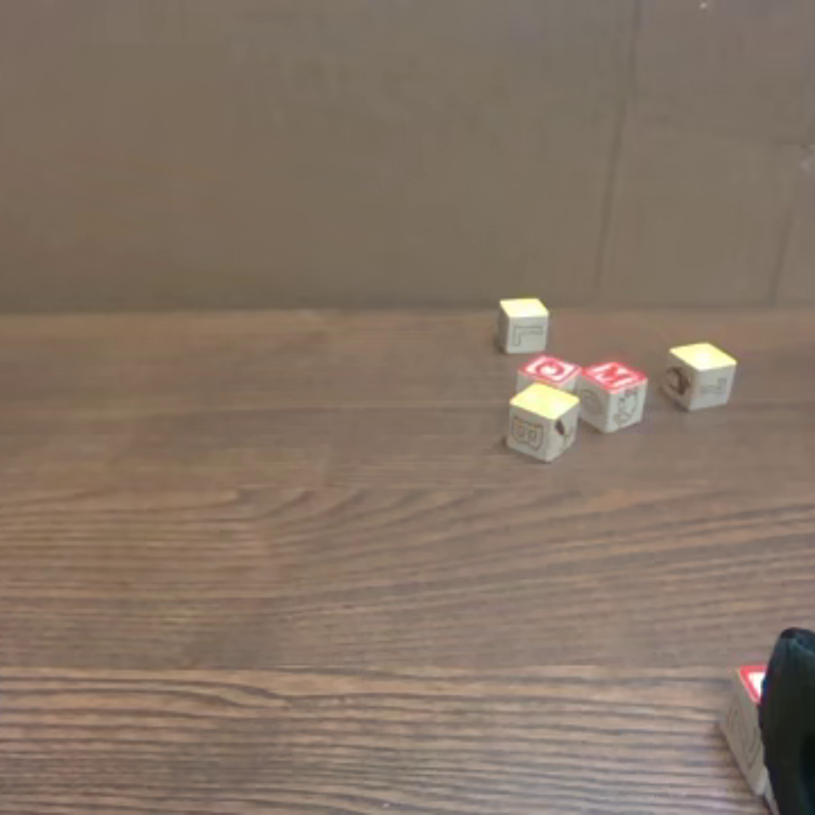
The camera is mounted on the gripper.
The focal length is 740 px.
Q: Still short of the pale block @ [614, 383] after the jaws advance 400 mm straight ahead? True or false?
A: false
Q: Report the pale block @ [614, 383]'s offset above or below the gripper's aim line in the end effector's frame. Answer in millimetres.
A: down by 105 mm
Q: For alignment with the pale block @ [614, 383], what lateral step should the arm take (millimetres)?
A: right by 146 mm
